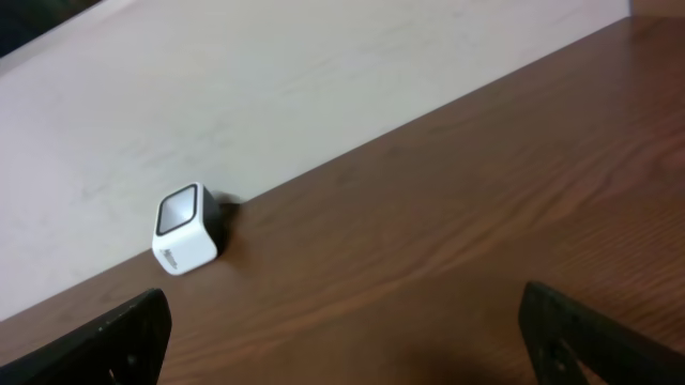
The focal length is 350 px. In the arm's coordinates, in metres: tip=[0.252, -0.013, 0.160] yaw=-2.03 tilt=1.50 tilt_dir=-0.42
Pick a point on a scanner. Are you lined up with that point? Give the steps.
Scanner: at (187, 227)
Going straight down, the gripper lands: below the image
Offset right in the image ≈ -0.284 m
Offset up in the image ≈ 0.333 m
Image right, in the arm's axes = (cos(yaw), sin(yaw)) = (cos(-2.03), sin(-2.03)) = (-0.443, -0.896)
Image up, in the arm's axes = (-sin(yaw), cos(yaw)) = (0.896, -0.443)
Move = offset right × image right + offset up × image up = -0.284 × (-0.443, -0.896) + 0.333 × (0.896, -0.443) = (0.424, 0.107) m
Target = tip + move = (0.252, -0.013) + (0.424, 0.107) = (0.676, 0.094) m
Length of the move = √(0.424² + 0.107²) = 0.437 m
Lined up (within 0.02 m)? 0.437 ≥ 0.02, so no
